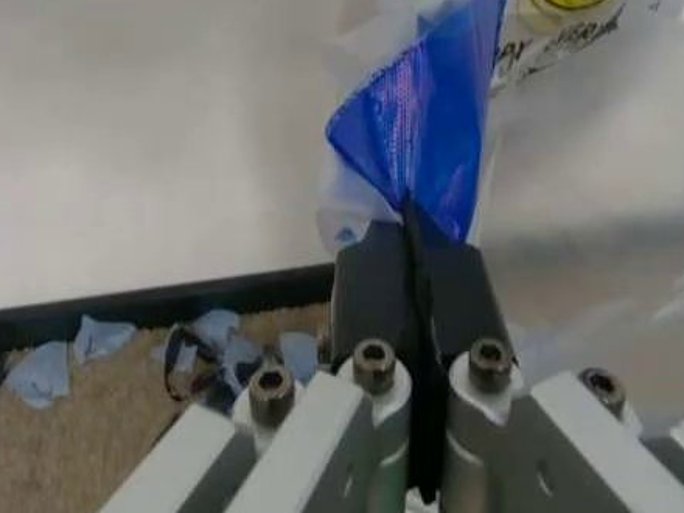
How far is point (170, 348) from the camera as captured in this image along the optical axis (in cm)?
53.2

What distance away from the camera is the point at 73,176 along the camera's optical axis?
416 millimetres

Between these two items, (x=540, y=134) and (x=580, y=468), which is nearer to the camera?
(x=580, y=468)

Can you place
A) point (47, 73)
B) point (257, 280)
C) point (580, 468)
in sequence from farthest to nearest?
point (257, 280), point (47, 73), point (580, 468)

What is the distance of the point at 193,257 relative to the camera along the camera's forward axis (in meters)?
0.51

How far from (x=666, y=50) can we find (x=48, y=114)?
0.55 meters

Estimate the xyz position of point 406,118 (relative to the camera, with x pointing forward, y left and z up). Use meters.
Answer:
(0.131, -0.017, 0.027)

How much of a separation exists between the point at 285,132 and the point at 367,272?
340 millimetres

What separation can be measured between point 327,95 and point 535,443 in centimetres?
37.0

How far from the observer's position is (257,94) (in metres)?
0.41

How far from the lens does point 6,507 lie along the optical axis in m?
0.47

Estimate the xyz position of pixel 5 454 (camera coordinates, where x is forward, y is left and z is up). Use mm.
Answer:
(483, 313, -138)

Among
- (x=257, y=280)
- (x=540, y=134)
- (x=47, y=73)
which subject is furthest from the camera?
(x=257, y=280)

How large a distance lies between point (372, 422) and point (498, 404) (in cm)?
2.1

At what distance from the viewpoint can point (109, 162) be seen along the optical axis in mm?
415

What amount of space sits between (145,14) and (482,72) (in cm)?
28.4

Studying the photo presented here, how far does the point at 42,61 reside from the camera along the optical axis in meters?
0.35

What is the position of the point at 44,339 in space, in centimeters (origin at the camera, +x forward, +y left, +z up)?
(51.3, 29.6, -6.2)

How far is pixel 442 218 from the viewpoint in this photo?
0.14m

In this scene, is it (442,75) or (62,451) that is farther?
(62,451)

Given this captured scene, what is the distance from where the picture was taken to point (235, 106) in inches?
16.17

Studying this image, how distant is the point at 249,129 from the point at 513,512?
37.8 centimetres

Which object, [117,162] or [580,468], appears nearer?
[580,468]
